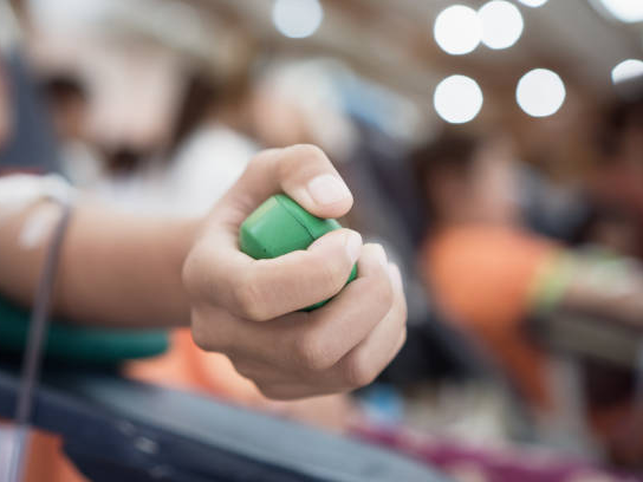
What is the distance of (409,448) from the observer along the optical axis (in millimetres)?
686

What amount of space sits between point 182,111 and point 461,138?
1.84ft

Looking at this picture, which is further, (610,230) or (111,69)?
(111,69)

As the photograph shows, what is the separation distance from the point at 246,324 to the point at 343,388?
0.05m

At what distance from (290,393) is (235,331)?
42 mm

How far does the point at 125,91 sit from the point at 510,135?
2.28 metres

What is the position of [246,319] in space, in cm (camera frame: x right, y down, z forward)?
(-3, 3, 20)

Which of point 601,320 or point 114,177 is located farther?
point 114,177

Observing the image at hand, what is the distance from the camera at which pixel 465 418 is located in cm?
102

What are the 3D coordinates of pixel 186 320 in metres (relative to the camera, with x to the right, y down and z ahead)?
(-0.06, 0.04, 0.27)

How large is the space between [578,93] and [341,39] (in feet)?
5.62

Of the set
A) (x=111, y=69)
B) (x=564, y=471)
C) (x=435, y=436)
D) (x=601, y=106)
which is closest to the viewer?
(x=564, y=471)

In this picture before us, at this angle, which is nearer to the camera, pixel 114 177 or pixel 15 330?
pixel 15 330

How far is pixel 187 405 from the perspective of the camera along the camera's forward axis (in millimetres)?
365

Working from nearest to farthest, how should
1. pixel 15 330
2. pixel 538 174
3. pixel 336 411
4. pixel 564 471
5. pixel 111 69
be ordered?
1. pixel 15 330
2. pixel 336 411
3. pixel 564 471
4. pixel 538 174
5. pixel 111 69

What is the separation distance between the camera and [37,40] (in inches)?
105

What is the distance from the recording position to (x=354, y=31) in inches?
104

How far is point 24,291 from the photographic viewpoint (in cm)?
32

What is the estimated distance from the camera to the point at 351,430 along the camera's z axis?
0.63 meters

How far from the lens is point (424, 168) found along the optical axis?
1275 millimetres

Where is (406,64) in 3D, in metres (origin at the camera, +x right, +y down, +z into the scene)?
(0.28, -0.59, 2.00)

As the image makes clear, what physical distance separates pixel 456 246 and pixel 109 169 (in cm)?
85

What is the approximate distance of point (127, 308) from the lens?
31cm
